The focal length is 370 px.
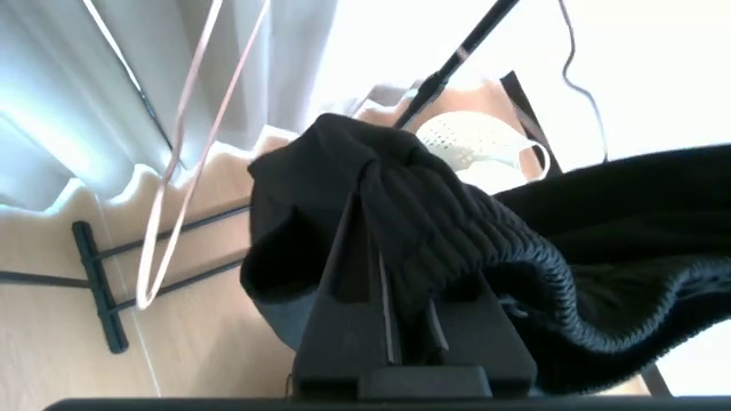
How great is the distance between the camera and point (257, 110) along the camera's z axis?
43.89 inches

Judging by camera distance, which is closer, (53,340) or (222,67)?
(222,67)

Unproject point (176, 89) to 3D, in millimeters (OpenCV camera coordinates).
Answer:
(-409, -255, 822)

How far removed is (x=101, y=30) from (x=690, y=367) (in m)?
1.976

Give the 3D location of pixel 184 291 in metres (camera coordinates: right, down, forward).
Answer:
(-0.554, 0.270, 1.165)

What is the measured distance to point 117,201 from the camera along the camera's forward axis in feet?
3.898

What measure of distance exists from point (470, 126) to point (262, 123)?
71.3 cm

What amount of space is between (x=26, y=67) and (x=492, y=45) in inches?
52.78

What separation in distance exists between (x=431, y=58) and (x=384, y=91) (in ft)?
0.750

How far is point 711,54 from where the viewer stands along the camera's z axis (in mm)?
1056

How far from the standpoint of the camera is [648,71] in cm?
120.5

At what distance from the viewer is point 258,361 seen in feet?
3.816

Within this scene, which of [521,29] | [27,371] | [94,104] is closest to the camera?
[94,104]

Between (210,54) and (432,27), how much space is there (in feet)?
2.042

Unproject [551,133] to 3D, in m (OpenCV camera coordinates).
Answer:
(0.820, -0.314, 1.618)

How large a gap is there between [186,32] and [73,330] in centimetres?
90.8

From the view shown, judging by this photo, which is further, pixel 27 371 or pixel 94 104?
pixel 27 371

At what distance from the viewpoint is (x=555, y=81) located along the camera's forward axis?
1.520 metres

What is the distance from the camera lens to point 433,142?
1.435 meters

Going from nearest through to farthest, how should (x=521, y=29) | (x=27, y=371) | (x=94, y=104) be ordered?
1. (x=94, y=104)
2. (x=27, y=371)
3. (x=521, y=29)

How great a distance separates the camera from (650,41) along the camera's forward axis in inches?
46.31

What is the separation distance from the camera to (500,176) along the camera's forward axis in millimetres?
1164
